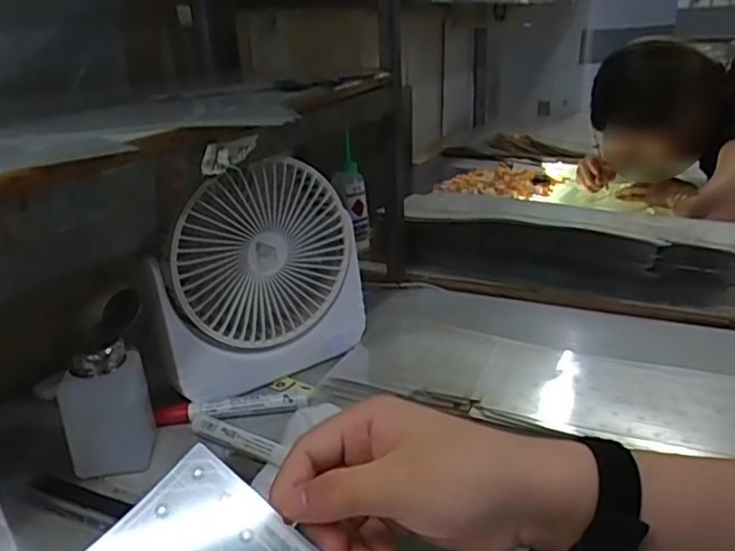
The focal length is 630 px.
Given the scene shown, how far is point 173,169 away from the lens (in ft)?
1.256

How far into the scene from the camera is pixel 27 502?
448 millimetres

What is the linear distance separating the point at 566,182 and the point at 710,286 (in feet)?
2.220

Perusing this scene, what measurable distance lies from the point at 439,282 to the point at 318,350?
23.7cm

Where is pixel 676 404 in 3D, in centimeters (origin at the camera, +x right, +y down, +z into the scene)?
(24.9, 10.4, 51.1)

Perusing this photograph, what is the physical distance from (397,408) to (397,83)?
444mm

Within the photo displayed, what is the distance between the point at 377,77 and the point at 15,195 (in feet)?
1.318

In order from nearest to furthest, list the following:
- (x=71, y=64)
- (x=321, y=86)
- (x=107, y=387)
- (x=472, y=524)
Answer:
(x=472, y=524) → (x=107, y=387) → (x=321, y=86) → (x=71, y=64)

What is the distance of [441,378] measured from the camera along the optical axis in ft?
1.850

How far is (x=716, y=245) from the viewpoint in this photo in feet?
2.317

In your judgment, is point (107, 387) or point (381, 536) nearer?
point (381, 536)

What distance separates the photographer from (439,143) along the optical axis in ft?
6.007

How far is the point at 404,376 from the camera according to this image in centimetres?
57.6

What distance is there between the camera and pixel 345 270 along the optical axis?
602 millimetres

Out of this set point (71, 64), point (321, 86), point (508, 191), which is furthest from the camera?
point (508, 191)

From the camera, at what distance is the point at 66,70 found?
635mm

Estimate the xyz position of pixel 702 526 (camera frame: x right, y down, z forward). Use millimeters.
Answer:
(158, 118, 297)

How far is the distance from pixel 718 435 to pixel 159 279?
0.448m

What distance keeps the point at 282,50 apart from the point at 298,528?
774mm

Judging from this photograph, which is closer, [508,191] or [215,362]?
[215,362]

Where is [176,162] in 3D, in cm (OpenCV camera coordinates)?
(-11.6, -6.9, 38.3)

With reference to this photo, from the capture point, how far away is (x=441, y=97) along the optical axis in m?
1.719

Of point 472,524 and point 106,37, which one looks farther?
point 106,37
